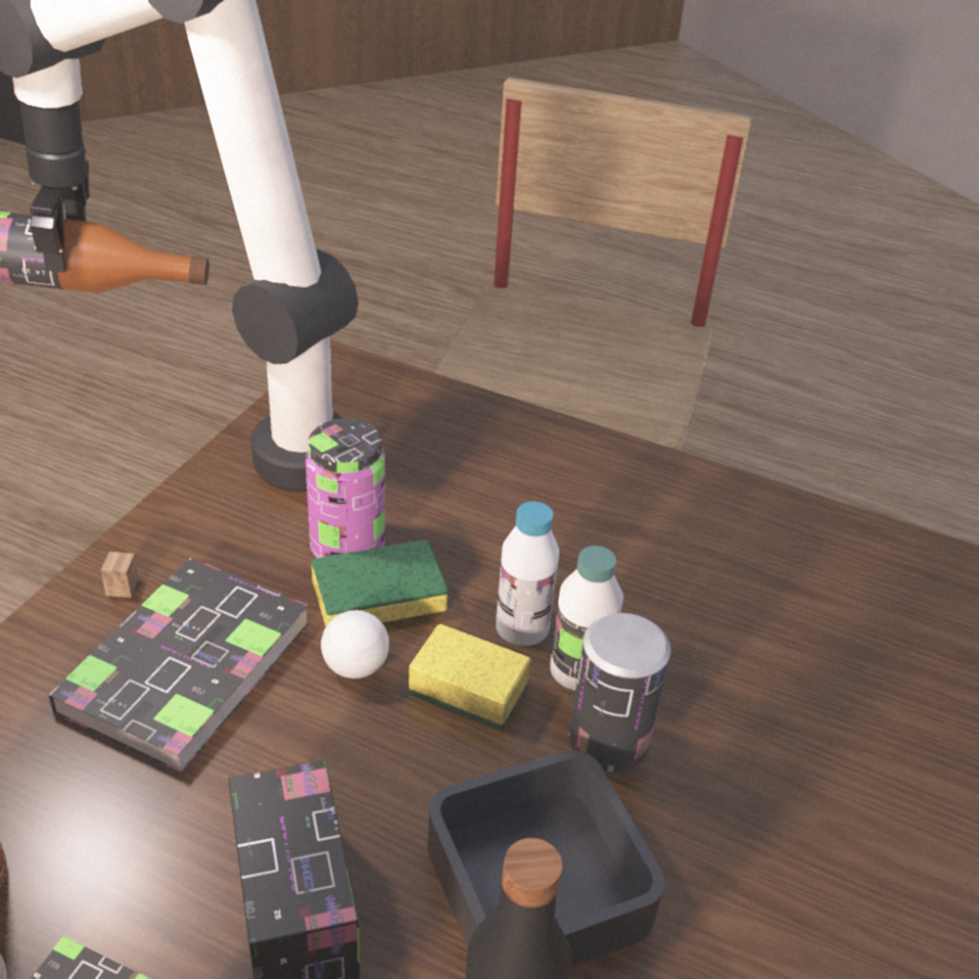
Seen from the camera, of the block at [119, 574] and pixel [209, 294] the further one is pixel [209, 294].
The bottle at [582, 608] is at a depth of 0.94 metres.
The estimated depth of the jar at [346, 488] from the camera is 1.03 metres.
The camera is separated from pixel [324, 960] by 0.76 metres.
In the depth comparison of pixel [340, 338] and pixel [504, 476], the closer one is pixel [504, 476].
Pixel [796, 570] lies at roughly 1.14 metres from the camera.
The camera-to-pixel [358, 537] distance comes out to 1.07 metres.
